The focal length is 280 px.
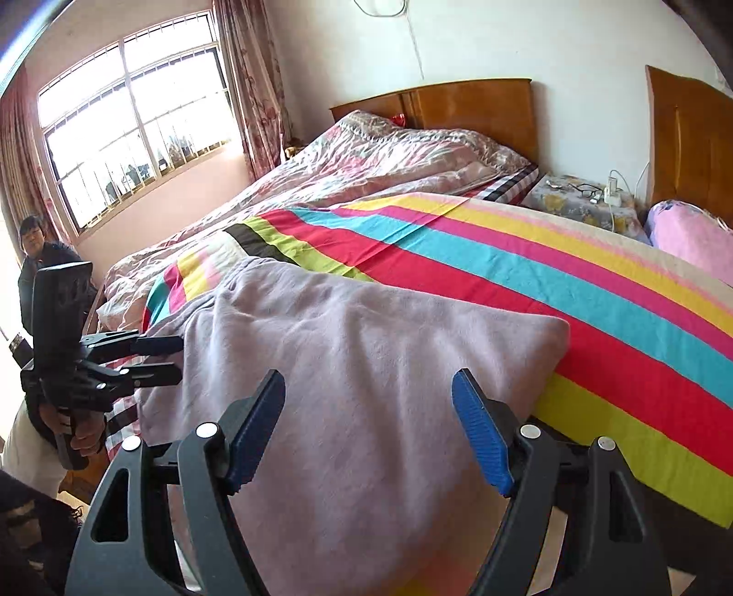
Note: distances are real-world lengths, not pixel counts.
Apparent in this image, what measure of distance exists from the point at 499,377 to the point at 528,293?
5.26 inches

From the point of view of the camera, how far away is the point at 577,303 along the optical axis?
226mm

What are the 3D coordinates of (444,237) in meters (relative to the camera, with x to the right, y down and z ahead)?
(0.102, -0.091, 0.374)

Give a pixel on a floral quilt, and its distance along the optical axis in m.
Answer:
(367,156), 1.444 m

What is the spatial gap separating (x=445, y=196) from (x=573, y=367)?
395 mm

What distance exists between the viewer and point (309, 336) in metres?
0.211

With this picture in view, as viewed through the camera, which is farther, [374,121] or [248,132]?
[248,132]

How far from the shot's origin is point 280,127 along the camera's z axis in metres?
1.877

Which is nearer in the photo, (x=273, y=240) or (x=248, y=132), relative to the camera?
(x=273, y=240)

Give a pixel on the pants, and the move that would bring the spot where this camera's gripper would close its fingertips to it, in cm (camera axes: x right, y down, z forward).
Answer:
(367, 349), offset (-0.3, -0.6, 6.4)

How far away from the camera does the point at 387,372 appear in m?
0.177

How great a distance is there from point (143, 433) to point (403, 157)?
55.81 inches

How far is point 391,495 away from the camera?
12.5 cm

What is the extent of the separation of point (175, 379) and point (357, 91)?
2188 mm

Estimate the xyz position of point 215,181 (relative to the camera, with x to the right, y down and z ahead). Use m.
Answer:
(-1.272, -1.007, 1.927)

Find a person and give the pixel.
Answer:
[41, 262]

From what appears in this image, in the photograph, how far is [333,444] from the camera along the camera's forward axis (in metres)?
0.151

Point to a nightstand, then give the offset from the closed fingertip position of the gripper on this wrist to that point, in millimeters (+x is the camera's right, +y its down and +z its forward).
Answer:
(582,202), offset (831, -434, 699)

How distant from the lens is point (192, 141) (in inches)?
68.74

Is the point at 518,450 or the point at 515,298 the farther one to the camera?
the point at 515,298

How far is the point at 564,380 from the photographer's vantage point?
0.177 metres
